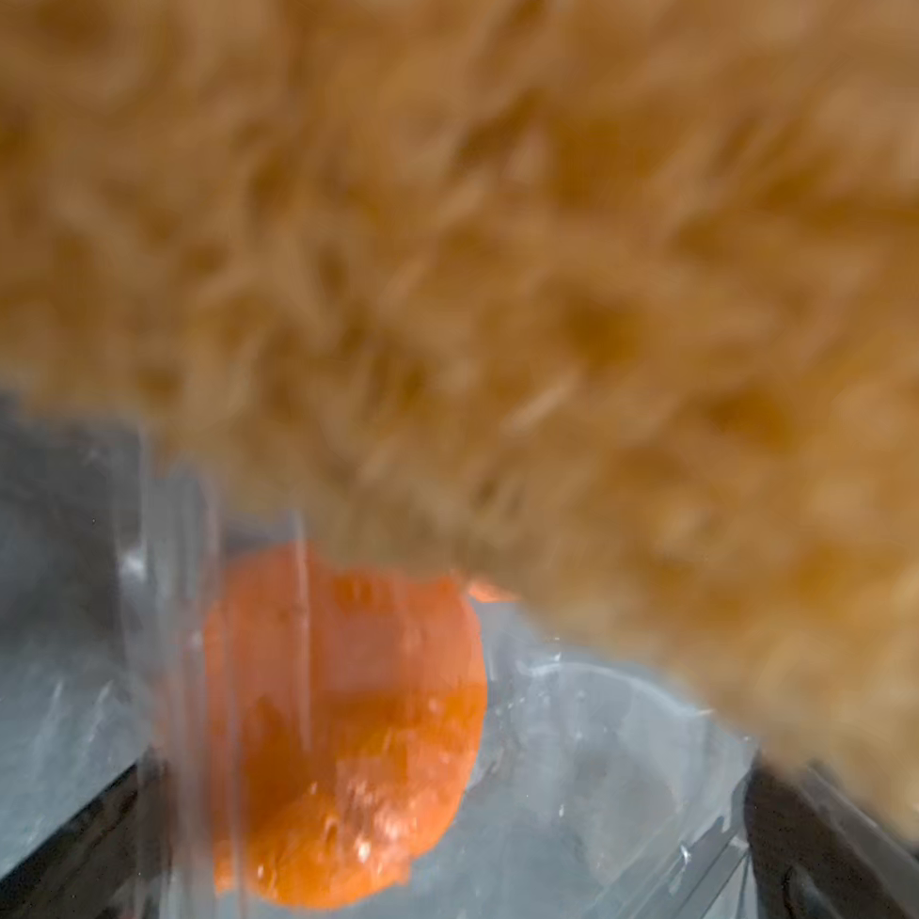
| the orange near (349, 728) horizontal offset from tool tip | 2.1 cm left. |
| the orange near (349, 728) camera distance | 11.1 cm. |
